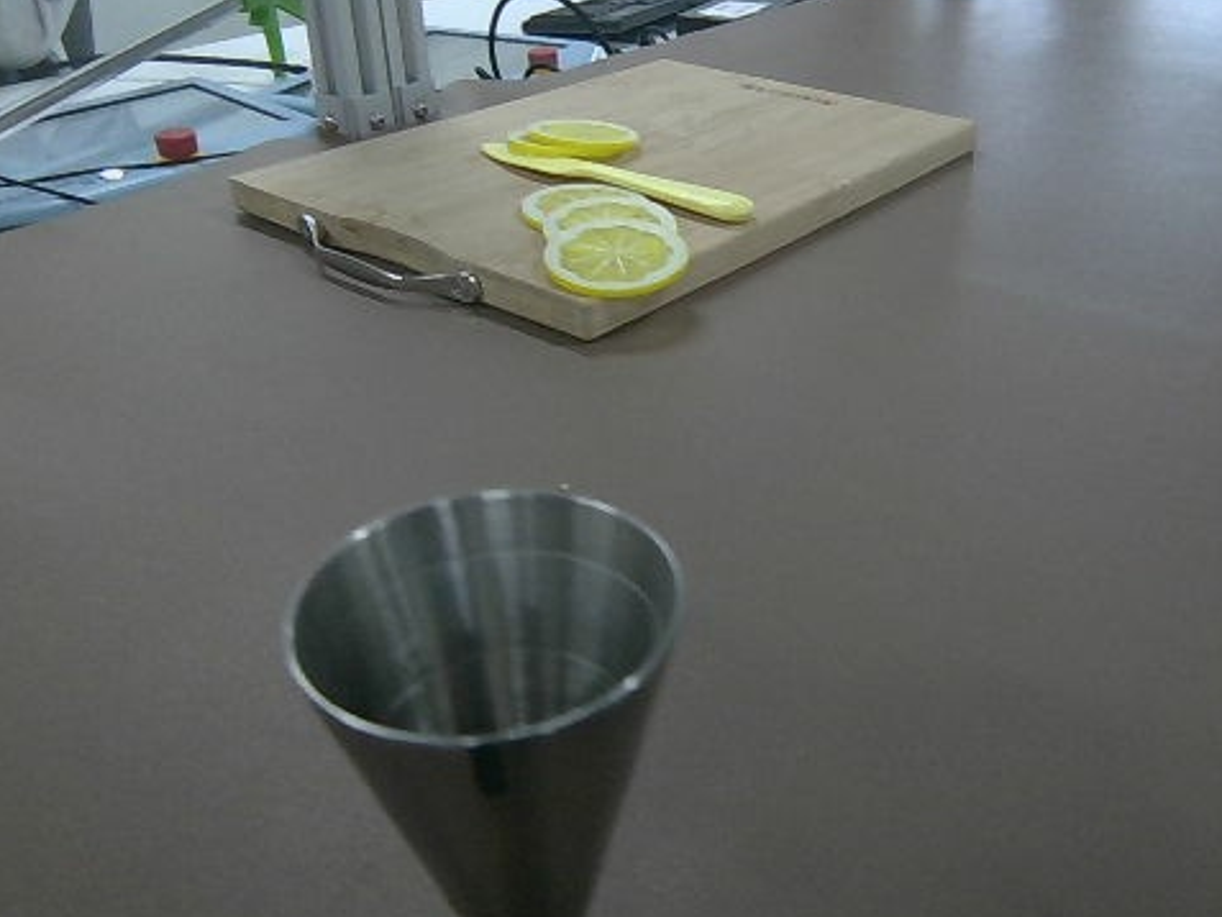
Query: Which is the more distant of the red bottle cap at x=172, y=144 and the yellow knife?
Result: The red bottle cap is further away.
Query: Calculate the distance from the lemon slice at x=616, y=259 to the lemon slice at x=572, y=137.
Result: Around 0.15 m, point to point.
